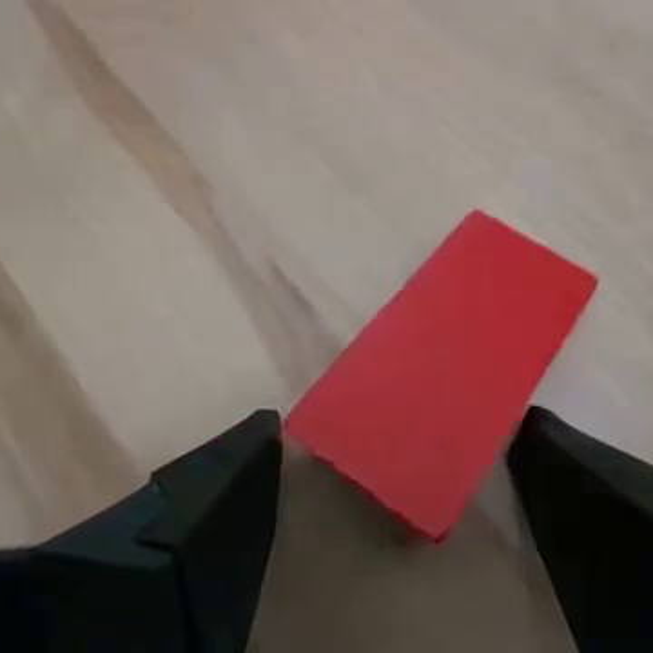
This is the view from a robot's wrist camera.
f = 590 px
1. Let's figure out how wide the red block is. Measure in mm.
28
